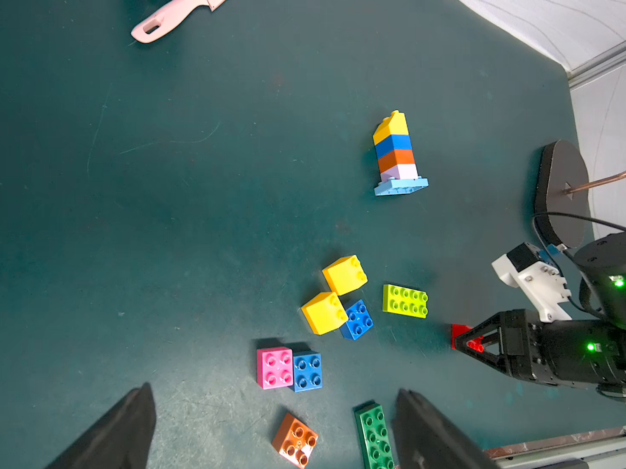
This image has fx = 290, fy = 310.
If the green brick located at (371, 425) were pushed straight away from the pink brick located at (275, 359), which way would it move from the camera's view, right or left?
Right.
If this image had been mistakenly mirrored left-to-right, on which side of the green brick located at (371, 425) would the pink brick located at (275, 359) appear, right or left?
Right.
